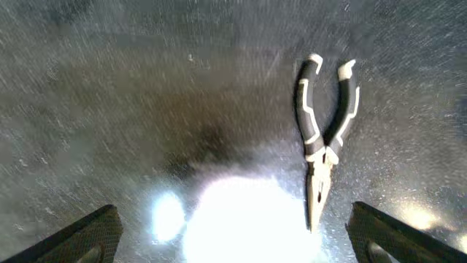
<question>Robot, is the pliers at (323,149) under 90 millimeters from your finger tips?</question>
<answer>No.</answer>
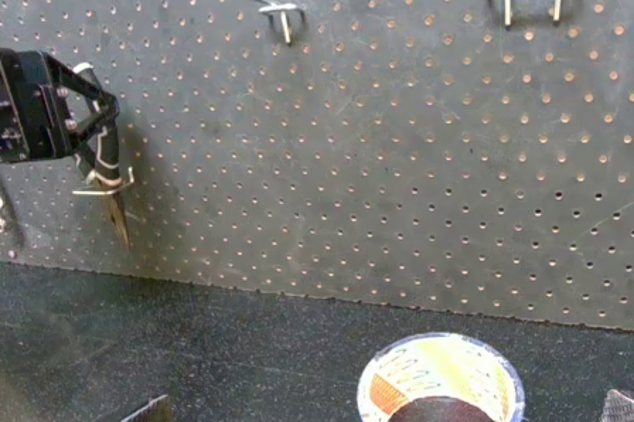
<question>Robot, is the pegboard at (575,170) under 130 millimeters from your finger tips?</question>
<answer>No.</answer>
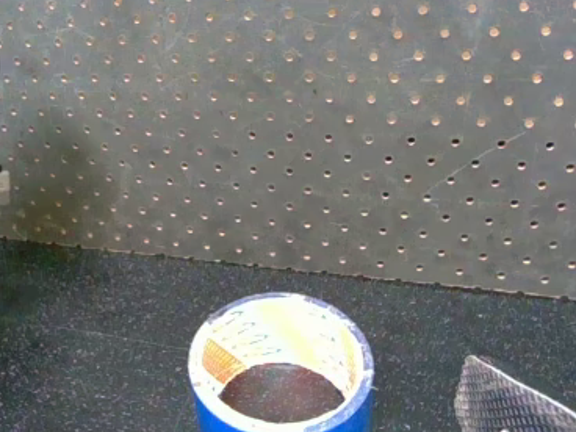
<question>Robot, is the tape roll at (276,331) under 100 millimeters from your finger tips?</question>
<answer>No.</answer>
